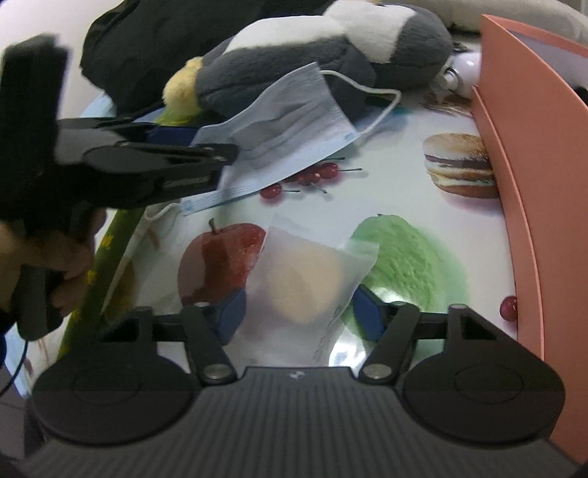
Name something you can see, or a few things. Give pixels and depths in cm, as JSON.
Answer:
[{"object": "frosted pouch", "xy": [305, 279], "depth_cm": 18.2}, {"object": "mask", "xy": [290, 125], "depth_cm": 22.9}]

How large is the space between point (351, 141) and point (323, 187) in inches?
2.08

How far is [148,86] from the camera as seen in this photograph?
1.248 ft

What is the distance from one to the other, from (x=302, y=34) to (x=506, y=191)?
8.87 inches

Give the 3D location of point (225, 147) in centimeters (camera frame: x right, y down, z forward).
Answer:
(-6.0, -6.7, 21.3)

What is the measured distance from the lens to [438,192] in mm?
198

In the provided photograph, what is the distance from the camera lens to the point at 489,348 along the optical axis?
5.5 centimetres

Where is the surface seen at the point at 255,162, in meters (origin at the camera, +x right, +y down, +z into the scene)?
(-0.040, -0.060, 0.241)

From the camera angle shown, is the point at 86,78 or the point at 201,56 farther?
the point at 86,78

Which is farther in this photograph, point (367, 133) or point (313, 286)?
point (367, 133)

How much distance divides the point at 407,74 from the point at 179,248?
0.28 meters

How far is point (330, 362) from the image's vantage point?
0.15m

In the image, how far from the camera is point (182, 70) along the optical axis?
21.8 centimetres

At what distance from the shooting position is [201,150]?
6.56 inches

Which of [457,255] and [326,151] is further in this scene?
[326,151]

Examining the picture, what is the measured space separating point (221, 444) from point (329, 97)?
244mm

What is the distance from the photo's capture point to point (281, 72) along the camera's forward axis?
204mm

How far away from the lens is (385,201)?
0.20 metres
